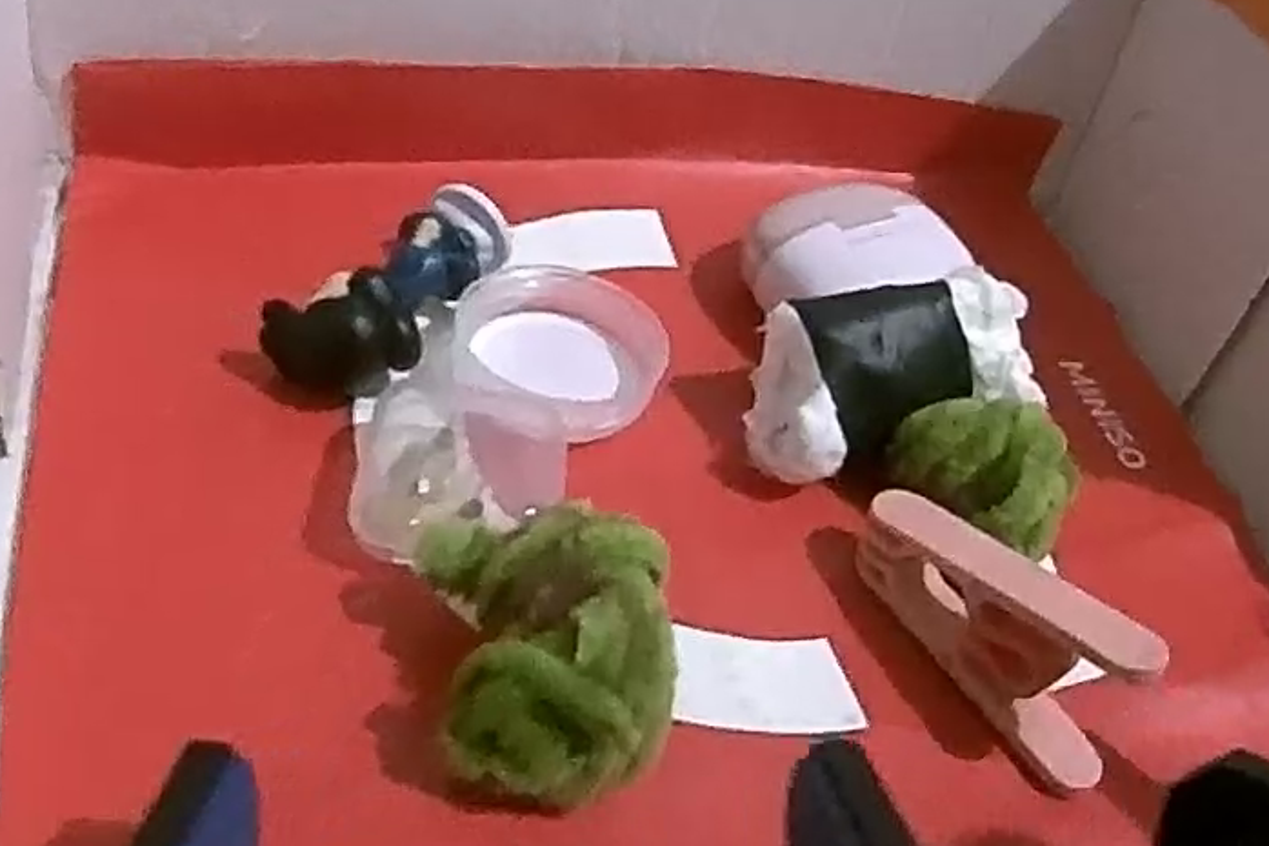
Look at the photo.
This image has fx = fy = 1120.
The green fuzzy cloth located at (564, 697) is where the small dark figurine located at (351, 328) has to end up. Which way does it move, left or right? right
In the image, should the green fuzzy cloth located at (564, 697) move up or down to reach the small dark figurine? up
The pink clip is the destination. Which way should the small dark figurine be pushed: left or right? right
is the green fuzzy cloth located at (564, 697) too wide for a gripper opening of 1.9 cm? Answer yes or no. yes
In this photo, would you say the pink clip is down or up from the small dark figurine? down
